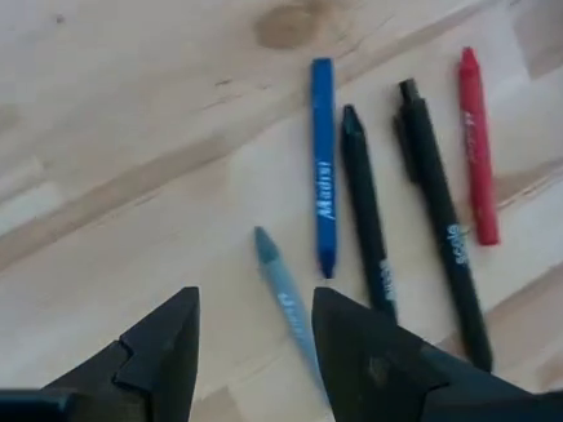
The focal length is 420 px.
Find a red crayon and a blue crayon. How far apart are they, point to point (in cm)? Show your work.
Red crayon: at (477, 146), depth ≈ 18.8 cm
Blue crayon: at (323, 164), depth ≈ 17.2 cm
Gap across the image ≈ 7.5 cm
Depth gap = 18.8 - 17.2 = 1.6 cm
Distance = sqrt(gap across the image^2 + depth gap^2) = sqrt(7.5^2 + 1.6^2) = 7.7 cm
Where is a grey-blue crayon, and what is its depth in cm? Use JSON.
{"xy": [284, 296], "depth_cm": 17.7}
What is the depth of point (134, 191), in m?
0.16
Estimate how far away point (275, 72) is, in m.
0.17
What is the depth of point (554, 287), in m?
0.21
